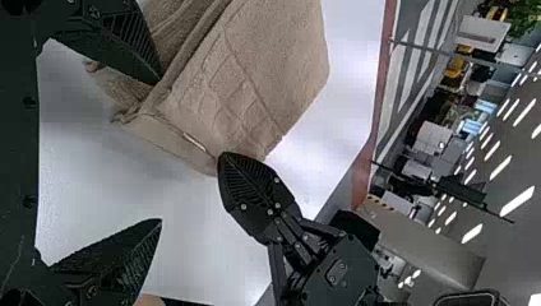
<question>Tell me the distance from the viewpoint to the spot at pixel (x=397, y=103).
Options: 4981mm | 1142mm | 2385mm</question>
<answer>4981mm</answer>
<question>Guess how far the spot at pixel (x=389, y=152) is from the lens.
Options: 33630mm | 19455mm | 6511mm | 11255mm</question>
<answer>6511mm</answer>
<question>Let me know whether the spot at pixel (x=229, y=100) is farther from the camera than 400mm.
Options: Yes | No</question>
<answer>No</answer>
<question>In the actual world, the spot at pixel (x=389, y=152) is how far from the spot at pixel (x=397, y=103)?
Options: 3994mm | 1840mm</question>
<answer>1840mm</answer>
